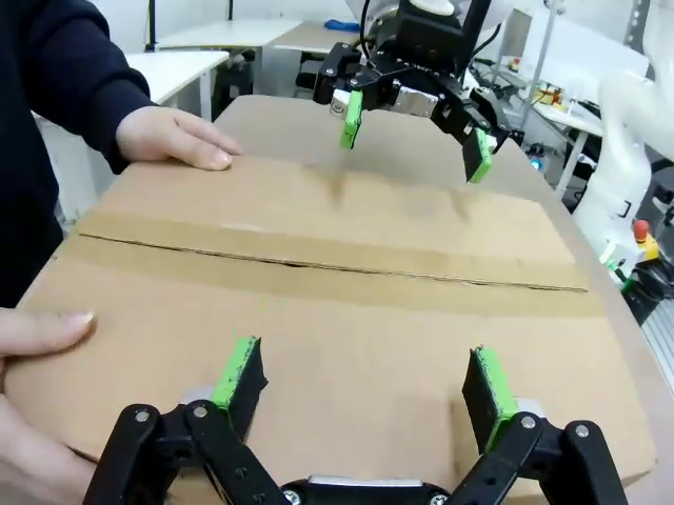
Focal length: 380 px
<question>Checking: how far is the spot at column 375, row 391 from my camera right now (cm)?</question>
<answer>14.5cm, roughly.</answer>
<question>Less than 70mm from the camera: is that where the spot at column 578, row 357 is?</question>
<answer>no</answer>
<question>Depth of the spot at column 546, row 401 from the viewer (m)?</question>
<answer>It's roughly 0.141m from the lens.</answer>
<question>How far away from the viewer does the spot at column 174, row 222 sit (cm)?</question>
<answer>Maybe 22.2cm.</answer>
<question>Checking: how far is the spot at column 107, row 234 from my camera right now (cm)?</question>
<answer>That's 20.5cm.</answer>
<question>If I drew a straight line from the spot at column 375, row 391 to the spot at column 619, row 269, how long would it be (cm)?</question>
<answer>Straight line: 65.7cm.</answer>
